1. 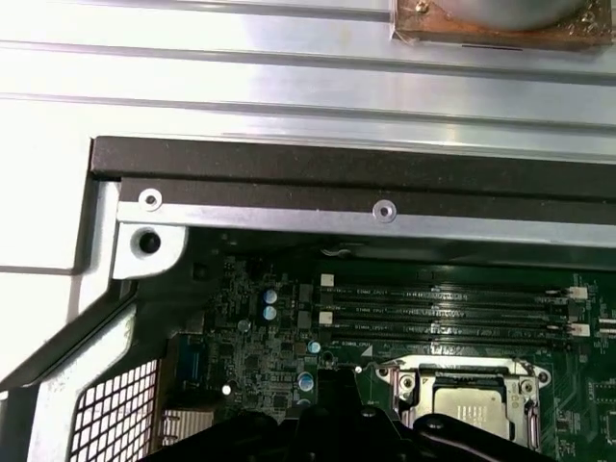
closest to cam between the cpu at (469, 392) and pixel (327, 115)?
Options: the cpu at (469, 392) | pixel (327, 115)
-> the cpu at (469, 392)
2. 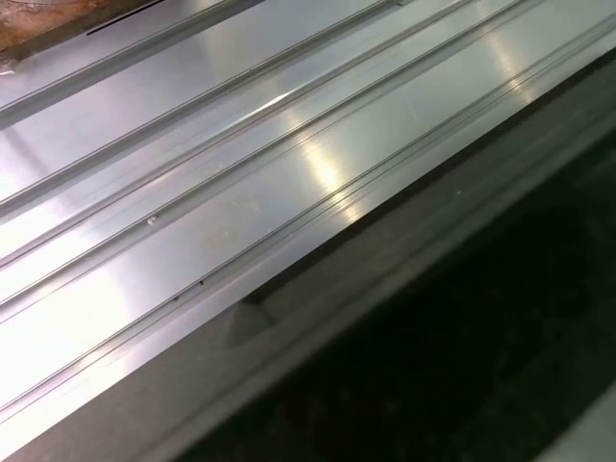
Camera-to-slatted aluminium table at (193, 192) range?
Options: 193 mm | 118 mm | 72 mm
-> 193 mm
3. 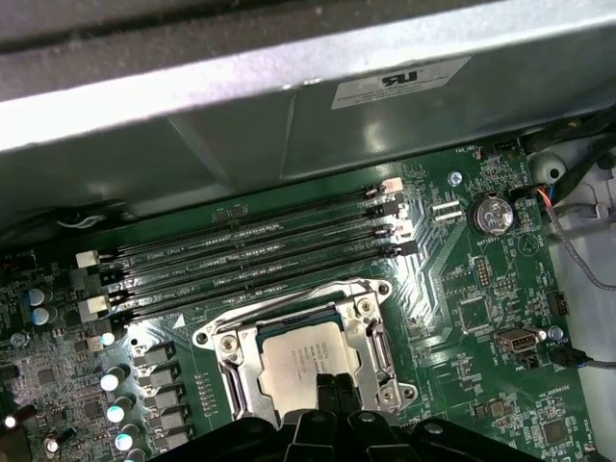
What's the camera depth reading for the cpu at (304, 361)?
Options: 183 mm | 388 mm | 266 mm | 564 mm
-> 183 mm
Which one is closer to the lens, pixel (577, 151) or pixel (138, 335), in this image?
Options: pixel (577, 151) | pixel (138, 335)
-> pixel (138, 335)
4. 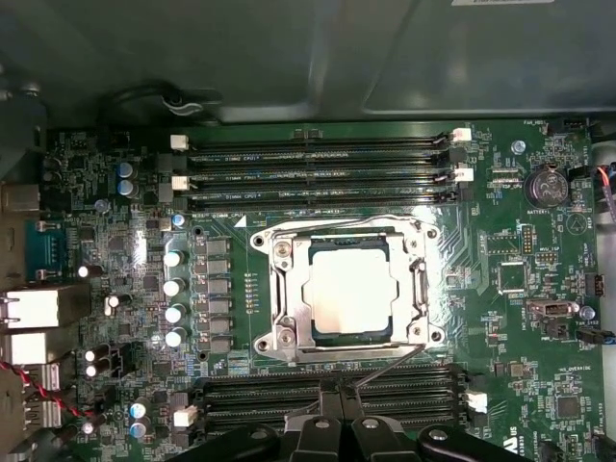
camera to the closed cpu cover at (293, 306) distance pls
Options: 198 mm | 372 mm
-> 198 mm
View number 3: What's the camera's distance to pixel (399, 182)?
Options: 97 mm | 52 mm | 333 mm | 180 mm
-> 180 mm
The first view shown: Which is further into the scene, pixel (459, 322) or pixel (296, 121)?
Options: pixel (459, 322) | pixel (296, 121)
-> pixel (296, 121)
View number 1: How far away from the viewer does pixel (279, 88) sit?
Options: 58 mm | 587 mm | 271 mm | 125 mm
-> 271 mm
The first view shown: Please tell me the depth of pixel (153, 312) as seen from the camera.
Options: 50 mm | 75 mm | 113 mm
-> 113 mm
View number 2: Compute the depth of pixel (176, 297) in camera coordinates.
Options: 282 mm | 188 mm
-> 188 mm
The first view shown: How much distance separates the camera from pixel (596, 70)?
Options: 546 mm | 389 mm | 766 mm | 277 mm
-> 277 mm
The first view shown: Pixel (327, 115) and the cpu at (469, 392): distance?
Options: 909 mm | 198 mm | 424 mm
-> 198 mm
